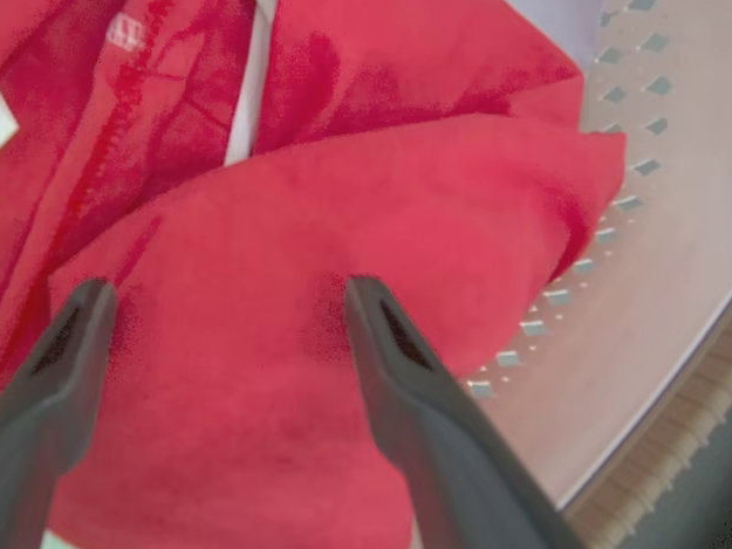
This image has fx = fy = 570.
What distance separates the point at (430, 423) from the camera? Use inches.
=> 3.2
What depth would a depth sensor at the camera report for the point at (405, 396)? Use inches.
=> 3.3
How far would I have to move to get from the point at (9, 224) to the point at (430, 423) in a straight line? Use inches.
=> 4.2
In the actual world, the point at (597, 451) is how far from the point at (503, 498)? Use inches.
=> 3.2
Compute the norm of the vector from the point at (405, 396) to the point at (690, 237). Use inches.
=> 4.6
